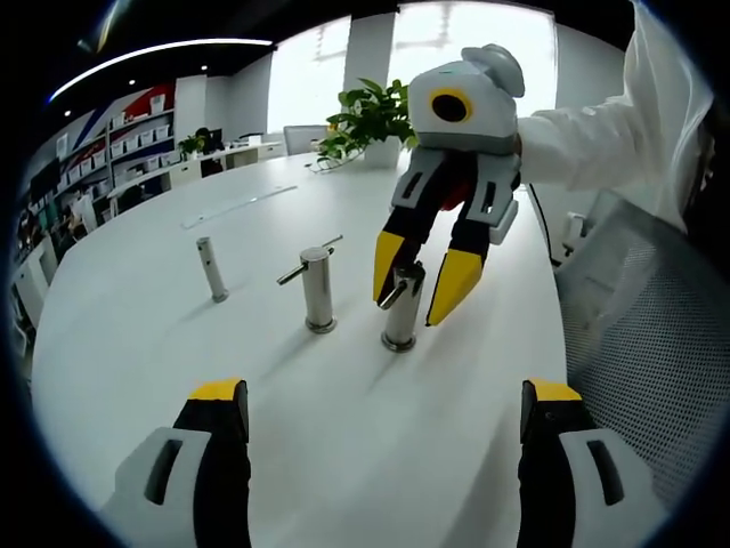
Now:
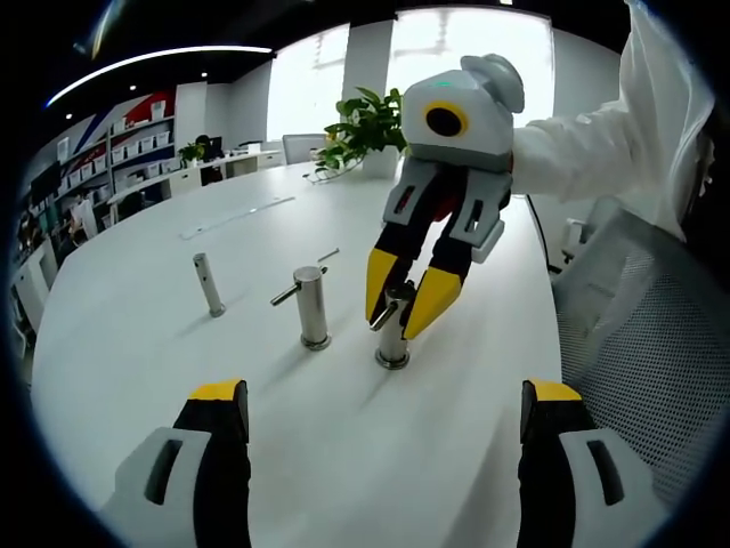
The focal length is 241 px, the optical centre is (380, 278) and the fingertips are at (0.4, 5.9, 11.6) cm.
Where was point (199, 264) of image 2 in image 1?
[203, 247]
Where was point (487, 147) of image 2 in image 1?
[492, 131]
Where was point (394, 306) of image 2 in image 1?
[403, 285]
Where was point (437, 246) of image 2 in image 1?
[455, 228]
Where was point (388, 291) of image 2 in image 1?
[397, 271]
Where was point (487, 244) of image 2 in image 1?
[504, 224]
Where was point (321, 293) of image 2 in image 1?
[327, 275]
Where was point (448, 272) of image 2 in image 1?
[470, 252]
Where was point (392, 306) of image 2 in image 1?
[401, 285]
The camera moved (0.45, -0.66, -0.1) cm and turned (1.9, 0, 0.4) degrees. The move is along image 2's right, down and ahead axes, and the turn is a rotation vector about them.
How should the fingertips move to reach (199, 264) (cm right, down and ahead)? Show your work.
Same point in image 1: (203, 247)
Lens distortion: too large to triangulate
Depth ≈ 16.7 cm
Right of the camera ≈ -15.8 cm
Down from the camera ≈ -1.2 cm
Offset = (right, down, depth) - fingertips = (-15.8, -1.2, 16.7) - (0.4, 5.9, 11.6) = (-16.2, -7.1, 5.1) cm
Between the fingers? no
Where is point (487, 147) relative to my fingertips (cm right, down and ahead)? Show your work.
Same point in image 1: (492, 131)
Lens distortion: too large to triangulate
Depth ≈ 12.5 cm
Right of the camera ≈ 6.7 cm
Down from the camera ≈ -8.2 cm
Offset = (right, down, depth) - fingertips = (6.7, -8.2, 12.5) - (0.4, 5.9, 11.6) = (6.3, -14.1, 0.9) cm
Between the fingers? no
